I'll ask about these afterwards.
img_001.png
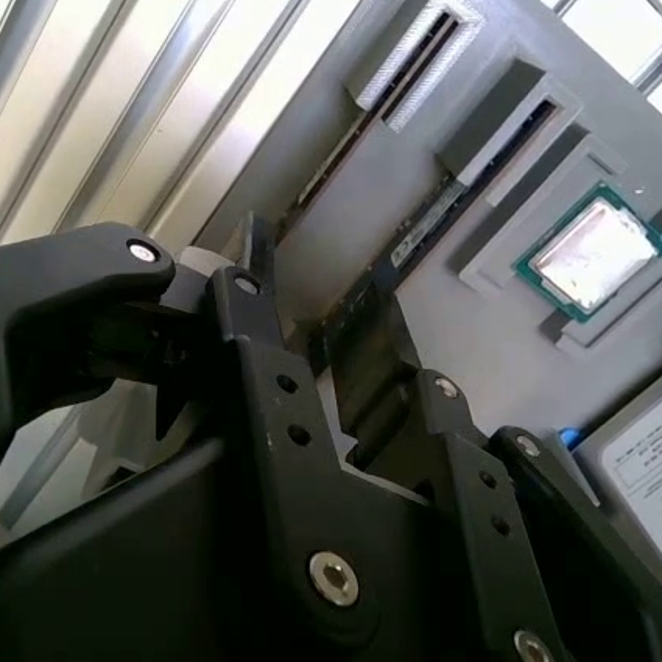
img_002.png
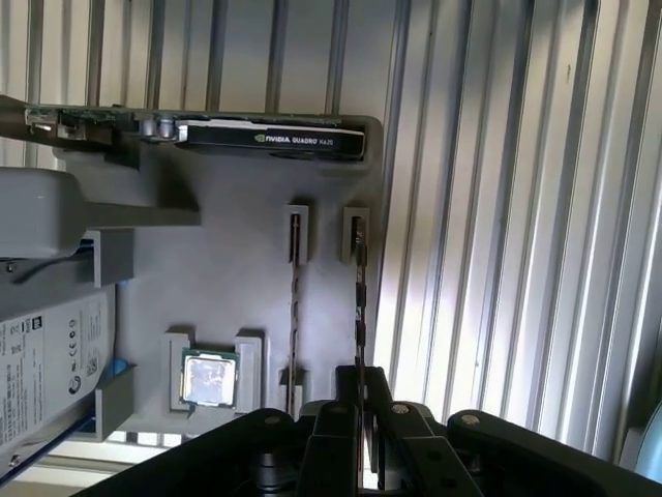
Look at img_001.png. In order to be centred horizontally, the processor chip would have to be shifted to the left.
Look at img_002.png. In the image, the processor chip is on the left.
